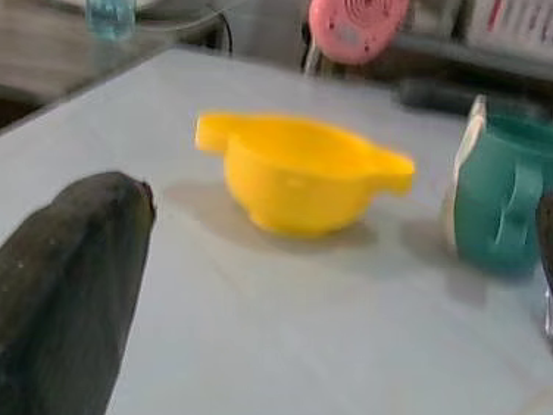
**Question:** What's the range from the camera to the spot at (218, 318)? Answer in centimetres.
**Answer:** 29.6 cm

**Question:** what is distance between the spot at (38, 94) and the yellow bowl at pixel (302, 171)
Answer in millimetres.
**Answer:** 360 mm

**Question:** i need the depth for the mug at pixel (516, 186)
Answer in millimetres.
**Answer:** 336 mm

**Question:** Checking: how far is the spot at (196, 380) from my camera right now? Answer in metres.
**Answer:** 0.254 m

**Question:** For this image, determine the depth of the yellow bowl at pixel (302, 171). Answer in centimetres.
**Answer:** 34.1 cm

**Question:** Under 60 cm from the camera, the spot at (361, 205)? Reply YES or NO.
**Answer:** YES

